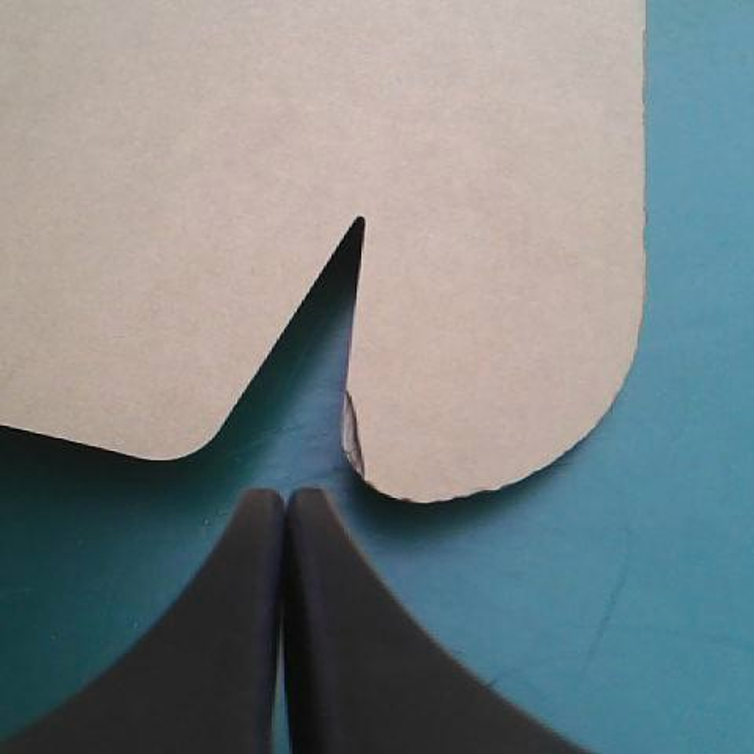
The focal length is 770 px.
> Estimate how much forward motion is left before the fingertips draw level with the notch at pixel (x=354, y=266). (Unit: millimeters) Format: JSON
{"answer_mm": 165}
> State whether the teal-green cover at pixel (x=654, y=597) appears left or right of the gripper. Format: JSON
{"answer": "right"}
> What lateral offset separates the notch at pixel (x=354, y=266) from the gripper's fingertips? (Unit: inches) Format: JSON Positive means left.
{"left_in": -1.0}
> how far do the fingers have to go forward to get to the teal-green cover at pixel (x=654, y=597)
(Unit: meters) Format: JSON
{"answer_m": 0.080}
